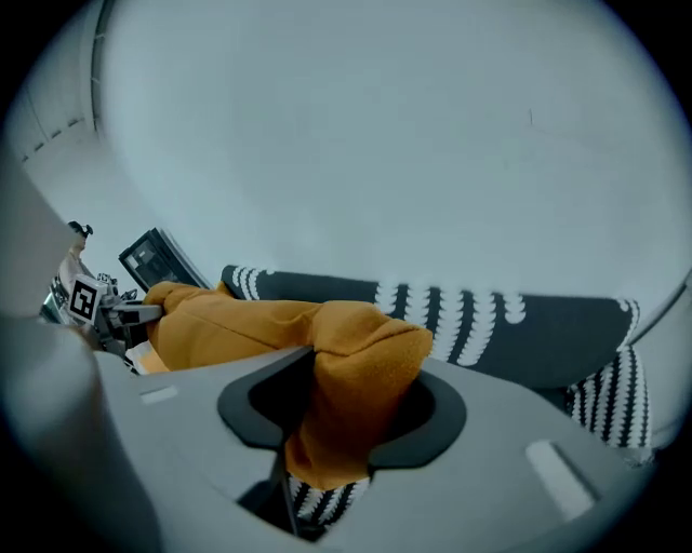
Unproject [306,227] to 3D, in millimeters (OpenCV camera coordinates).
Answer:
(-88, -105, 355)

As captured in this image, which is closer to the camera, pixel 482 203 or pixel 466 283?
pixel 482 203

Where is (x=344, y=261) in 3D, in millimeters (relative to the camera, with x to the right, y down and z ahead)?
(-3, -28, 378)

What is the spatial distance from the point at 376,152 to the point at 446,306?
0.985 feet

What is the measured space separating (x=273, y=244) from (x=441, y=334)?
0.476 m

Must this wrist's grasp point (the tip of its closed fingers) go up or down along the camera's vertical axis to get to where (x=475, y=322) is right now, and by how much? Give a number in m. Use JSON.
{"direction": "down", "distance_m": 0.042}

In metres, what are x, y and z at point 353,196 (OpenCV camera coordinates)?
(0.013, -0.137, 0.270)

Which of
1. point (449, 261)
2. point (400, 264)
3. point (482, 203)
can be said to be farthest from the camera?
point (400, 264)

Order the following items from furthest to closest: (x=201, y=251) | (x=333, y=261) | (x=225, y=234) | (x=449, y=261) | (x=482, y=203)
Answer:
1. (x=201, y=251)
2. (x=225, y=234)
3. (x=333, y=261)
4. (x=449, y=261)
5. (x=482, y=203)

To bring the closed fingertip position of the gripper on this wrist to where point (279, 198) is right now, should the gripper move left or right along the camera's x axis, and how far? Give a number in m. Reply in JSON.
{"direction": "left", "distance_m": 0.139}

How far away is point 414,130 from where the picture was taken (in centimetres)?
16.8

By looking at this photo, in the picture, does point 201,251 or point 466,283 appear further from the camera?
point 201,251

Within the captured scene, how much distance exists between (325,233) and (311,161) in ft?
0.483

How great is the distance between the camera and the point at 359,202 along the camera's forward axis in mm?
273

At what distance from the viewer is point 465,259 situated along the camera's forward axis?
257 millimetres

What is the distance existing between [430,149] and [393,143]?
5.4cm

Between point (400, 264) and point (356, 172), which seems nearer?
point (356, 172)

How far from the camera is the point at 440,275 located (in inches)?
11.79

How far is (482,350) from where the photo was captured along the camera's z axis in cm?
27.5

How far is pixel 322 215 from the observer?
0.319 meters

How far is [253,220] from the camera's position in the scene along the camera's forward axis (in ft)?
1.339

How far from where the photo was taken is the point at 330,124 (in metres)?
0.200

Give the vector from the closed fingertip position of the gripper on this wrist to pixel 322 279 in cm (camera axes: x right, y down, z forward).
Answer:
(-5.4, -3.9, 32.2)

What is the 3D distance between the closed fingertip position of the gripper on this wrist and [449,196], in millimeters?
255

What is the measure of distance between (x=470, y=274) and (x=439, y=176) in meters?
0.190

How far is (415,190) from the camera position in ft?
0.735

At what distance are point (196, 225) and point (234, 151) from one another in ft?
1.702
